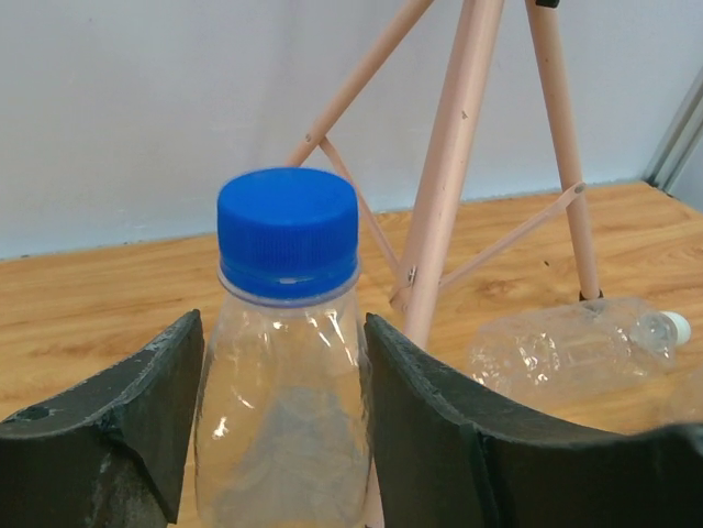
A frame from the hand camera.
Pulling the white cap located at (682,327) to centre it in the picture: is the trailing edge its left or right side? right
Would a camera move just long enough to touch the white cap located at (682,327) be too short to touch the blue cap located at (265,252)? no
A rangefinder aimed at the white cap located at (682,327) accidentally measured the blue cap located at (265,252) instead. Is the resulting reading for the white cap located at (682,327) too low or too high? too low
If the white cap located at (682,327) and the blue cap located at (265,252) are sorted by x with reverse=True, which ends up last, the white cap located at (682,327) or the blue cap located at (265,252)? the blue cap
